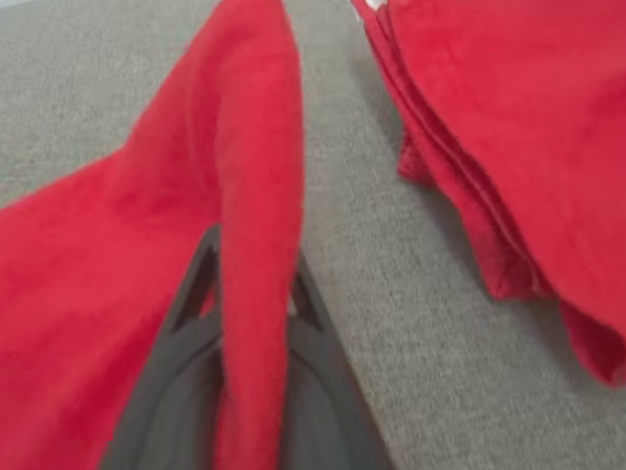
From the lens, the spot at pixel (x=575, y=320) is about 5.9 in away.
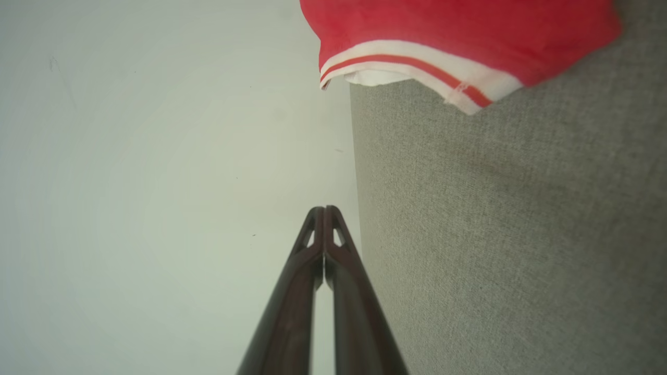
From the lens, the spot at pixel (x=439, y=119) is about 6.1 in away.
